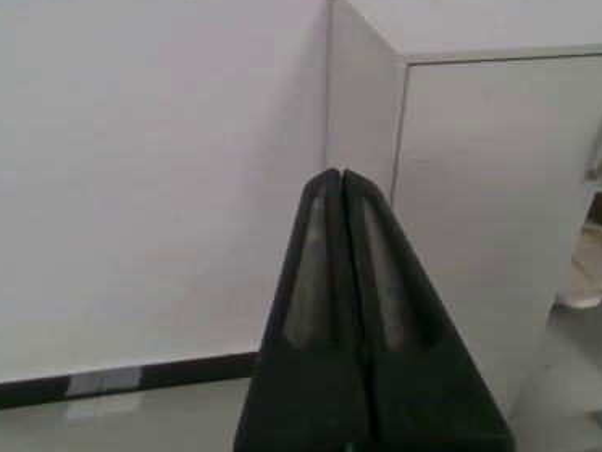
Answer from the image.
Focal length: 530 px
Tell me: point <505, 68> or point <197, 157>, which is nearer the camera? point <505, 68>
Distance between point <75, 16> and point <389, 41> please 41.0 centimeters
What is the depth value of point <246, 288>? 98.6 centimeters
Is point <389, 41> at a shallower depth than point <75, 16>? yes
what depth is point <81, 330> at 97.7 centimeters
